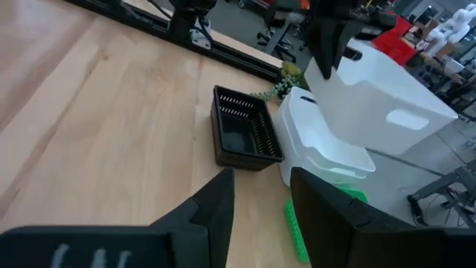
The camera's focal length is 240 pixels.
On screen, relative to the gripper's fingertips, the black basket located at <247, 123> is higher.
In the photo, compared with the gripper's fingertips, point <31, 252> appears lower.
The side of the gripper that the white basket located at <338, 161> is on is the right.
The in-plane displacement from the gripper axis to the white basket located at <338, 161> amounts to 143 mm to the right and 113 mm down.
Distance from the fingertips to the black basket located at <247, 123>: 385 mm.
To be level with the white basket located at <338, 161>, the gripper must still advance 242 mm.
